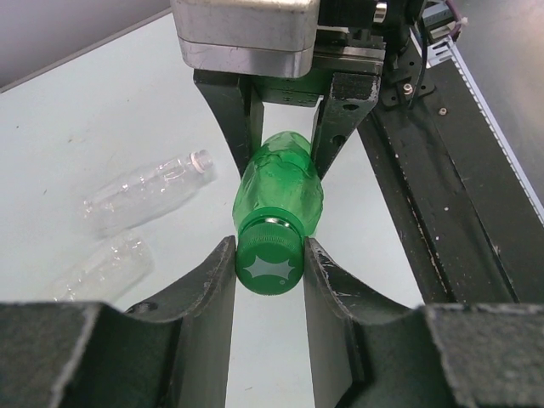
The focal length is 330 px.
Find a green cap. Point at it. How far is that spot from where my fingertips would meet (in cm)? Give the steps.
Where the fingertips would meet: pixel (270, 246), depth ≈ 14.9 cm
Green cap: pixel (270, 250), depth ≈ 14.1 cm
Ahead = object depth - fingertip depth = 14.1 - 14.9 = -0.8 cm
Right of the fingertips ≈ 0.0 cm
Down from the fingertips ≈ 0.1 cm
Distance = √(ahead² + right² + down²) = √((-0.8)² + 0.0² + 0.1²) = 0.8 cm
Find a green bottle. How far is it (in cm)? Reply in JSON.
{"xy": [278, 203], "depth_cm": 16.5}
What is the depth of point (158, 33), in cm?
59.5
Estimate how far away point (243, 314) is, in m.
0.437
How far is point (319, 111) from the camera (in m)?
0.180
